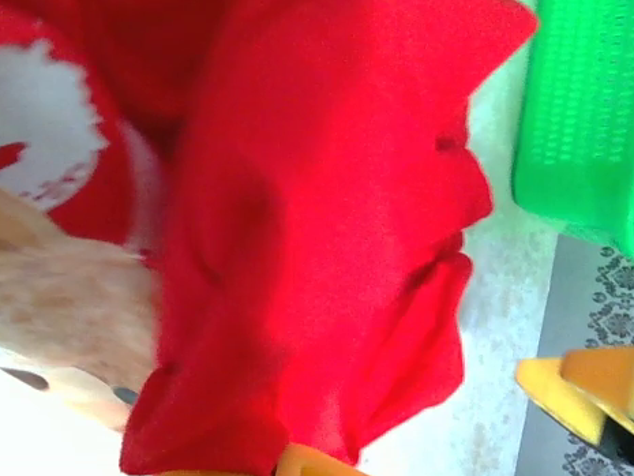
point (427, 171) to point (488, 165) dist (inches) ... 6
point (488, 165) z distance from camera (inches) ... 18
point (243, 435) camera depth (inches) ... 3
estimated depth of point (574, 258) (inches) ... 29
point (376, 445) ↔ point (574, 258) distance (inches) ... 20
point (376, 445) depth (from camera) (inches) ... 13
point (453, 192) distance from viewpoint (inches) ... 13
